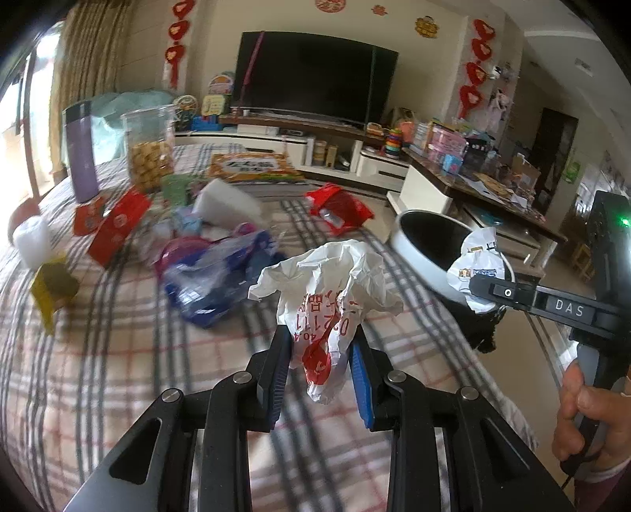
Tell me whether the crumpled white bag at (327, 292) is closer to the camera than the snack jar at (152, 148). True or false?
True
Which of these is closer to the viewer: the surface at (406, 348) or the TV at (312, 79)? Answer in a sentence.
Out of the surface at (406, 348) and the TV at (312, 79), closest to the camera is the surface at (406, 348).
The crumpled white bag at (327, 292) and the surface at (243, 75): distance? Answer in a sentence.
The crumpled white bag at (327, 292) and the surface at (243, 75) are 200.0 cm apart.
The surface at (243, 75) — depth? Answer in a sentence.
The surface at (243, 75) sits 132.0 cm from the camera.
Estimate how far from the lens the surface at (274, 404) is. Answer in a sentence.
By my estimate, the surface at (274, 404) is 6.9 cm from the camera.
